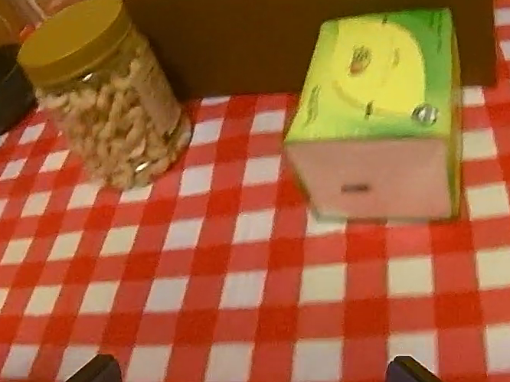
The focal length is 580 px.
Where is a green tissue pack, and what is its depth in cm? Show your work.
Location: (371, 139)
Opposite edges: (295, 114), (456, 114)
Size in the image = 456 - 295 = 161 px
True size ≈ 9.5 cm
Depth = focal length × true size / size in the image = 580 × 9.5 / 161 = 34.2 cm
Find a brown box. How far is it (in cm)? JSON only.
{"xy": [231, 8], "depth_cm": 43.1}
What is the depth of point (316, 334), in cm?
33.5
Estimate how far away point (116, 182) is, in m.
0.477
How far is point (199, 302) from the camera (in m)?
0.379
